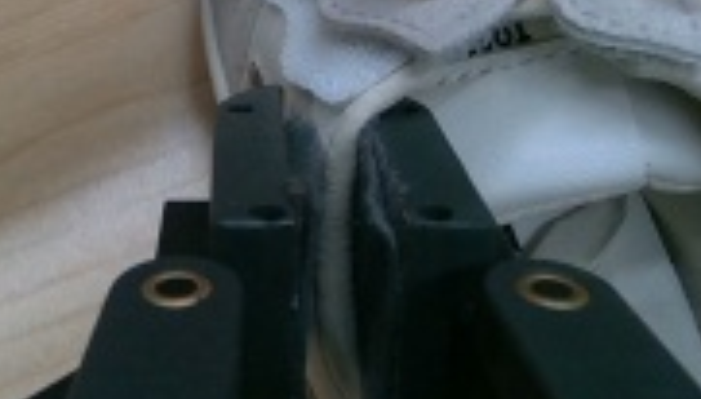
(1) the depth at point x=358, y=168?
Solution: Depth: 9.6 cm.
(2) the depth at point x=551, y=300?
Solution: Depth: 7.7 cm.
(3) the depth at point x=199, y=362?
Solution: Depth: 6.4 cm.
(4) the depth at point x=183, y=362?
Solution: Depth: 6.4 cm.
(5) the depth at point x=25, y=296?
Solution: Depth: 14.6 cm.
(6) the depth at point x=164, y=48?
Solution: Depth: 16.8 cm.
